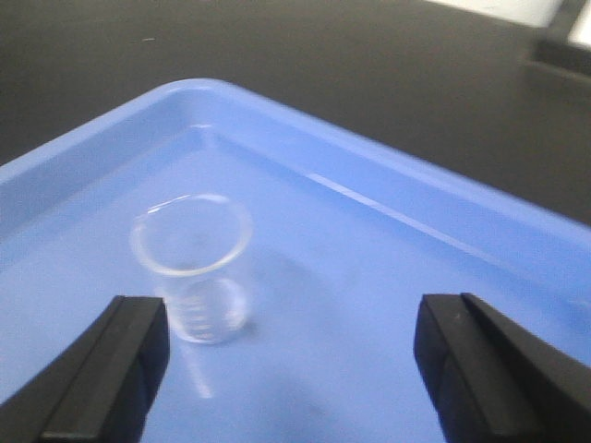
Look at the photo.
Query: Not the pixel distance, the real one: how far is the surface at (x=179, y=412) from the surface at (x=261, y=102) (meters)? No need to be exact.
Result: 0.20m
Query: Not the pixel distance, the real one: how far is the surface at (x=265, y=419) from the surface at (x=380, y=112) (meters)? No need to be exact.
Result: 0.25m
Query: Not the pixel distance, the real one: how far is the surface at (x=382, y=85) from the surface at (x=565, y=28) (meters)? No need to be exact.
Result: 0.18m
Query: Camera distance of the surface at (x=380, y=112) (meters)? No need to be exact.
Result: 0.37m
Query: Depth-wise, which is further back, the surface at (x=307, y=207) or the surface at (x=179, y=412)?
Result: the surface at (x=307, y=207)
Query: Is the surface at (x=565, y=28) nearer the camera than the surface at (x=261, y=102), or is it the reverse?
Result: the surface at (x=261, y=102)
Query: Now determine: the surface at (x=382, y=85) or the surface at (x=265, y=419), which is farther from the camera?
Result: the surface at (x=382, y=85)
